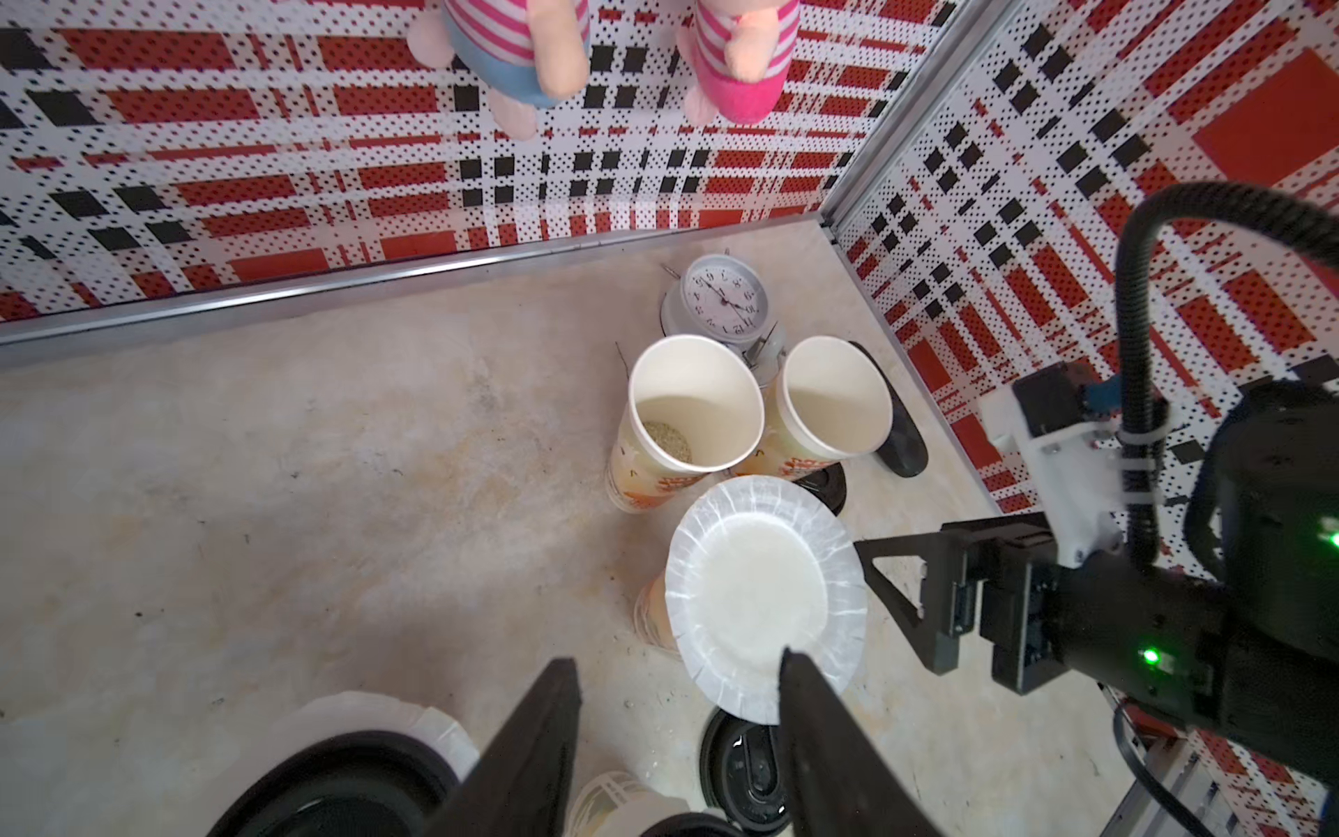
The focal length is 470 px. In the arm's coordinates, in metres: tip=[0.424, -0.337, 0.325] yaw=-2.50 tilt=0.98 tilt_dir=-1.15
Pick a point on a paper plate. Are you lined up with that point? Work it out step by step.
Paper plate: at (752, 602)
Where the gripper would land if it went straight down: (547, 673)
Error right in the image: about 0.092 m
Error up in the image: about 0.033 m
Image right, in the arm's axes = (cos(yaw), sin(yaw)) = (cos(-2.50), sin(-2.50)) = (-0.801, -0.598)
Image up, in the arm's axes = (-sin(yaw), cos(yaw)) = (0.598, -0.801)
Move = error right * image right + error up * image up = 0.092 * (-0.801, -0.598) + 0.033 * (0.598, -0.801) = (-0.054, -0.081) m
Goal = tip + move = (0.424, -0.337) + (-0.054, -0.081) = (0.370, -0.418) m
Distance to move = sqrt((-0.054)^2 + (-0.081)^2) = 0.097 m
Lined up (within 0.02 m)? 0.097 >= 0.02, so no
